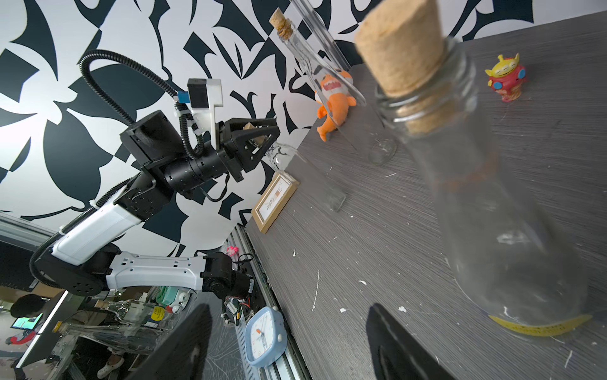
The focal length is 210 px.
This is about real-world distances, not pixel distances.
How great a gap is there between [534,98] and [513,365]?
34.9cm

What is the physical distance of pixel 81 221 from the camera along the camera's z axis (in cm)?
38.9

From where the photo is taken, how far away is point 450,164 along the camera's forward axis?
0.08 metres

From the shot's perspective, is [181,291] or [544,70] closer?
[544,70]

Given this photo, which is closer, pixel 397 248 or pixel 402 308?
pixel 402 308

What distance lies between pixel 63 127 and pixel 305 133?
2.422 ft

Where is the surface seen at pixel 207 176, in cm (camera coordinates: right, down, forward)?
(-14.1, -2.4, 35.6)

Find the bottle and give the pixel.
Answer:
(486, 204)

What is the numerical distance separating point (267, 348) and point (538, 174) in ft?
1.68

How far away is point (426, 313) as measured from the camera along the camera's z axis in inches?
11.72

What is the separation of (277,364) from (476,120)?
1.662 ft

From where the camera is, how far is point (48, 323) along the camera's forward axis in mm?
690

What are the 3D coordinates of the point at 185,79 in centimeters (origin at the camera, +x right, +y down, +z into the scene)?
(-32.8, -32.1, 65.1)

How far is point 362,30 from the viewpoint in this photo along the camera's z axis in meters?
0.06

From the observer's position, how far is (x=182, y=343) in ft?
0.23

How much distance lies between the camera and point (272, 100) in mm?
783

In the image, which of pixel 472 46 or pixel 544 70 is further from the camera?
pixel 472 46

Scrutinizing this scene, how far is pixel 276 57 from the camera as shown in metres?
0.74
